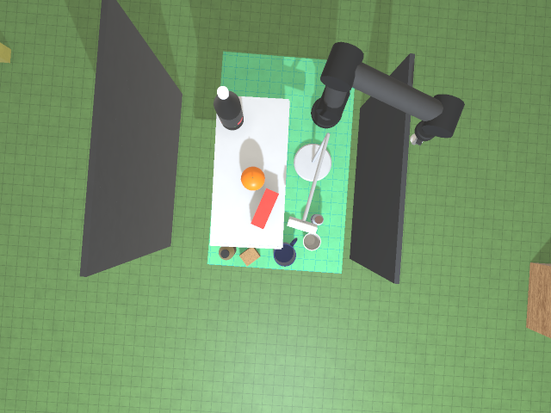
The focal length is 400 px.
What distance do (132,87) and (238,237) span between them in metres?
0.692

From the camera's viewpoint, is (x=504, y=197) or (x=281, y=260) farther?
(x=504, y=197)

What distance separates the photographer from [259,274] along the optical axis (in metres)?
2.292

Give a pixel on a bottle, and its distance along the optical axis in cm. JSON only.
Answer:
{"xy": [228, 108], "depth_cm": 111.2}

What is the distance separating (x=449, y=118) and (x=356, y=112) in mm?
1184

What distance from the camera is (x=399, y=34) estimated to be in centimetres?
233.1

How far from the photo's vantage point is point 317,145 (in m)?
1.588

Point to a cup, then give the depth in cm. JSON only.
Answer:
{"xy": [312, 241], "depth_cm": 159.7}

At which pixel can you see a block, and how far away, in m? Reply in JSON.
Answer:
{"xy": [264, 208], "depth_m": 1.290}

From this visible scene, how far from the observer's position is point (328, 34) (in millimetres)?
2320

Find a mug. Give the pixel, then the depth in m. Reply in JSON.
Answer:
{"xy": [285, 254], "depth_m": 1.593}

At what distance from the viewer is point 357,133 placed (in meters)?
2.317

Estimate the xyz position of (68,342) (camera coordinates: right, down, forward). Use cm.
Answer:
(-116.3, 76.2, 226.1)

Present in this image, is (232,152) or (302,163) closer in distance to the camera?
(232,152)

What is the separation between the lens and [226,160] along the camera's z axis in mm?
1329

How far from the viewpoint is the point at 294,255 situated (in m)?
1.563

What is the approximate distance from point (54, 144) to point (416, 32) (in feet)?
7.107

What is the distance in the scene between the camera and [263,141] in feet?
4.372

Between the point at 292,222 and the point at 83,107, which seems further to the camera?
the point at 83,107

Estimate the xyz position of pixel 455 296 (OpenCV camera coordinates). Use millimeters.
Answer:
(1039, 518, 2319)

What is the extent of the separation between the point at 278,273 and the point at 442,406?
3.990 feet
